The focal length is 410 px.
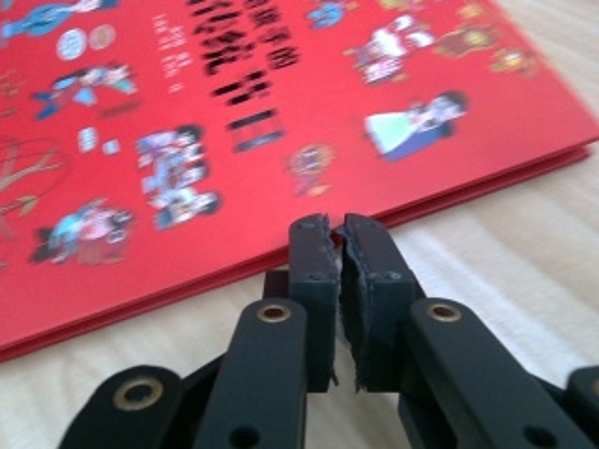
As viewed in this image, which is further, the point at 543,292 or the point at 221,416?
the point at 543,292

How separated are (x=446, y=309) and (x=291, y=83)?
79mm

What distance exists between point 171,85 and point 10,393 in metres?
0.099

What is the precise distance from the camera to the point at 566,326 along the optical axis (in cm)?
10.0

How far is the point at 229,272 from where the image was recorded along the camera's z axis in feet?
0.314

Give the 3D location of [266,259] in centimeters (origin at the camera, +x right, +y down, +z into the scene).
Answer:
(-0.8, 0.8, 9.6)

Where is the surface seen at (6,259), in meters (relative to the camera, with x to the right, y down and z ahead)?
(-0.072, 0.009, 0.099)

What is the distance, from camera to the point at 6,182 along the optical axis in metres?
0.112

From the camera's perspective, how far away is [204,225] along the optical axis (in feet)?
0.318

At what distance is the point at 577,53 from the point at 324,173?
0.106 m

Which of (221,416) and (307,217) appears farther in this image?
(307,217)

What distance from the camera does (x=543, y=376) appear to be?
0.096 m

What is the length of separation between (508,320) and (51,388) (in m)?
0.122

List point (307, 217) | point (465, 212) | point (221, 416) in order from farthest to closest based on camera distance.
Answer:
point (465, 212) > point (307, 217) > point (221, 416)

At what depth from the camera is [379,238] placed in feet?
0.269

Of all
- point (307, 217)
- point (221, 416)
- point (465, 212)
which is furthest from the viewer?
point (465, 212)

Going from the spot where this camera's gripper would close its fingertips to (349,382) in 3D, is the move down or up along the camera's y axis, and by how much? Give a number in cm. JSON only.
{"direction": "down", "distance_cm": 3.3}

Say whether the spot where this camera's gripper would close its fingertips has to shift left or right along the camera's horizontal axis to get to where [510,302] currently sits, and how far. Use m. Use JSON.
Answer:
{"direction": "right", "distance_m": 0.045}

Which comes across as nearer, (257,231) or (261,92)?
(257,231)

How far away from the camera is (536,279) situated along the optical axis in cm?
10.6

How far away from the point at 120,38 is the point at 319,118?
86mm

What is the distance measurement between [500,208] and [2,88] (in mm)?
165

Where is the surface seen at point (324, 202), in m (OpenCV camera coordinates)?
(0.006, -0.005, 0.096)

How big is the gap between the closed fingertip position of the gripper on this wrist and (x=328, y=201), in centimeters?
2.0

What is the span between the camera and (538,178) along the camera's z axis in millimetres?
110

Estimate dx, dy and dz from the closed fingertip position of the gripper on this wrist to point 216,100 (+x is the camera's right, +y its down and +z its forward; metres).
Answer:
(-0.033, -0.042, 0.005)

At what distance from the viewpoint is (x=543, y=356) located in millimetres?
98
